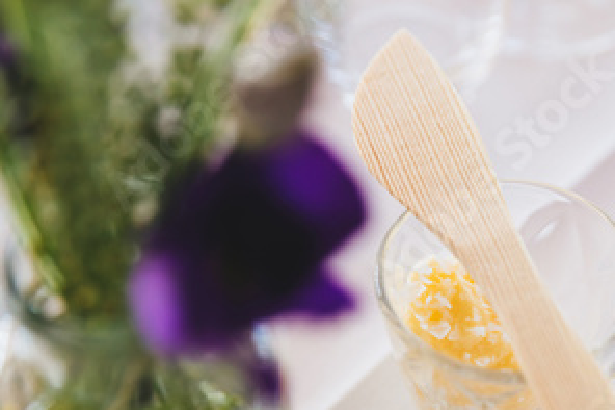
Who's farther from the camera here, the wooden butter knife @ column 503, row 269 or the purple flower @ column 246, row 246? wooden butter knife
is the camera less than 200 mm away from the glass cup rim @ column 505, row 373 No
Which is closer to where the photo was taken from, the yellow butter @ column 458, row 317 or the point at column 595, row 127? yellow butter @ column 458, row 317
